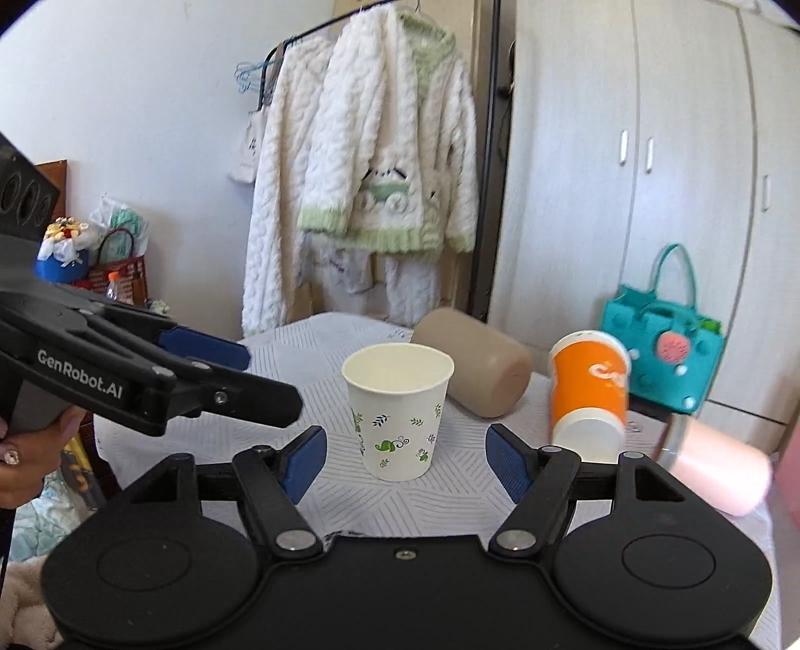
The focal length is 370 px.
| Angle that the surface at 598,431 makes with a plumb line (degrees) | 4 |
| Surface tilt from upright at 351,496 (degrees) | 90 |
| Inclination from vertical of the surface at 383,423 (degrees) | 8 |
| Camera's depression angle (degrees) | 20 |
